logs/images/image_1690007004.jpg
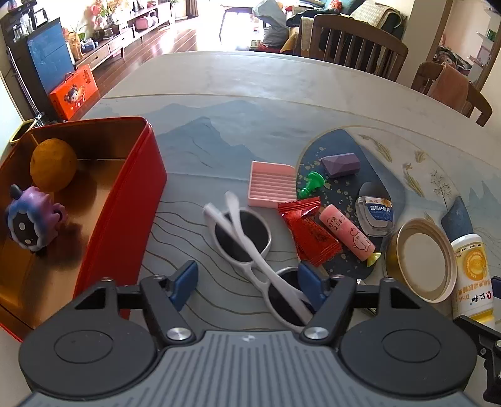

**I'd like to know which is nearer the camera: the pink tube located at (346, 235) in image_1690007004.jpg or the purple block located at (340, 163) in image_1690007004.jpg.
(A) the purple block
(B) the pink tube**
B

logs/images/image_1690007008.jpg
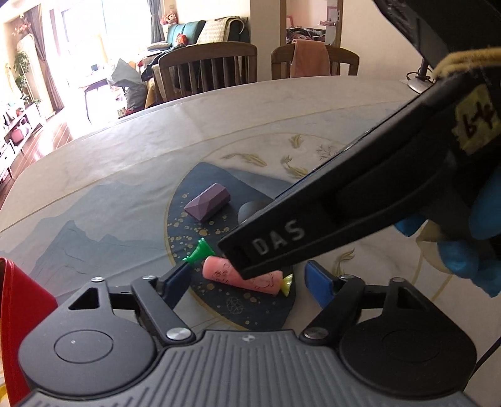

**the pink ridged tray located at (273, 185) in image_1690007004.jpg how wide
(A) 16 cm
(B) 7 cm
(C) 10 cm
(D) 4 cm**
D

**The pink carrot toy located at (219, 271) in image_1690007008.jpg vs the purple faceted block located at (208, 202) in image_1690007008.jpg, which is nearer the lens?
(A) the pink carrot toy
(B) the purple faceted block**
A

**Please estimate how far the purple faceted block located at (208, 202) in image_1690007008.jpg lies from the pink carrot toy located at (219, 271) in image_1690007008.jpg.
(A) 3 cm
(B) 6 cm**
B

